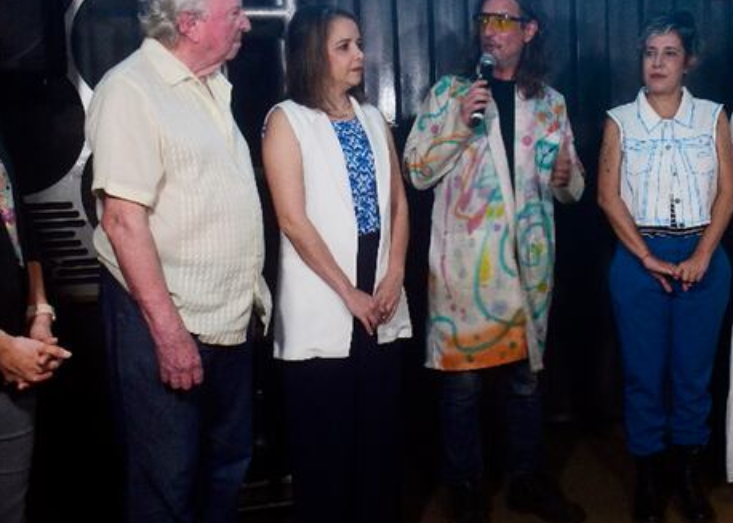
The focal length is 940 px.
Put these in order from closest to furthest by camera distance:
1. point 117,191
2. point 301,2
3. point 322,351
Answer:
1. point 117,191
2. point 322,351
3. point 301,2

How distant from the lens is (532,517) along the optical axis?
2.87 meters

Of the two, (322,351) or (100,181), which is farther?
(322,351)

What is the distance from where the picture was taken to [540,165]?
8.91 feet

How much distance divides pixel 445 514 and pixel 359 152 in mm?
1230

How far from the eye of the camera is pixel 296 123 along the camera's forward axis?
92.8 inches

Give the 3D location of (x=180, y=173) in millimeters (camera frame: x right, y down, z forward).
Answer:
(-383, -184, 1988)

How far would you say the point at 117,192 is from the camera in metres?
1.92

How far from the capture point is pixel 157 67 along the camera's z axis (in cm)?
205

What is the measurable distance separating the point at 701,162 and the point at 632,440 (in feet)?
2.78

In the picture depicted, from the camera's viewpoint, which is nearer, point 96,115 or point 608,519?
point 96,115

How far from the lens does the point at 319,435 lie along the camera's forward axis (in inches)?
94.9

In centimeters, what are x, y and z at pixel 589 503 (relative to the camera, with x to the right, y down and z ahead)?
(71, 77, 297)

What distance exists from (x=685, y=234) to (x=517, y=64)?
70cm

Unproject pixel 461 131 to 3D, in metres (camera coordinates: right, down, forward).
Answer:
(0.26, -0.35, 2.55)

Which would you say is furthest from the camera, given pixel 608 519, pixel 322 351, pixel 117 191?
pixel 608 519

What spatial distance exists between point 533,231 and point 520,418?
0.58 meters

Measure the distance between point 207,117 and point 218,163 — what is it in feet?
0.38

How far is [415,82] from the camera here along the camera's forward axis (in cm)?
354

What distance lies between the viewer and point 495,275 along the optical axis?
2.67m

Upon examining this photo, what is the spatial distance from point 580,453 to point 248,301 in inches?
70.1

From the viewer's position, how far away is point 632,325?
2.69 m

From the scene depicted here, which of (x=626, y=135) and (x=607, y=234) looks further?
(x=607, y=234)
